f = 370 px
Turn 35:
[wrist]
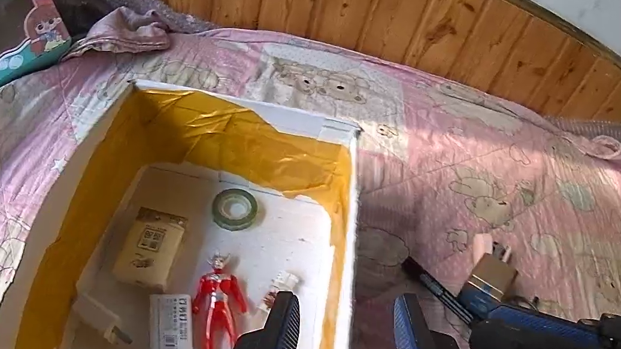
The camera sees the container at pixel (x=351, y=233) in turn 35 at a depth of 25 cm.
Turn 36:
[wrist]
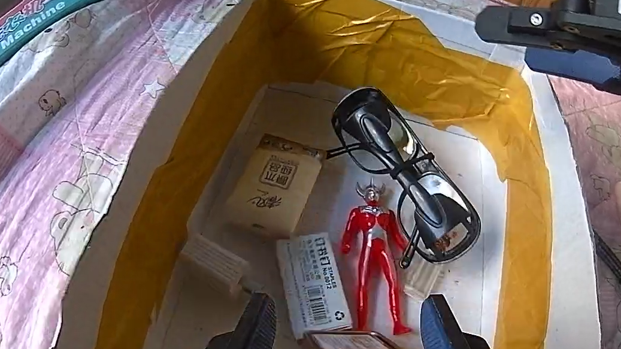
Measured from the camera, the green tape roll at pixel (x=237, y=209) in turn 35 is 38 cm away.
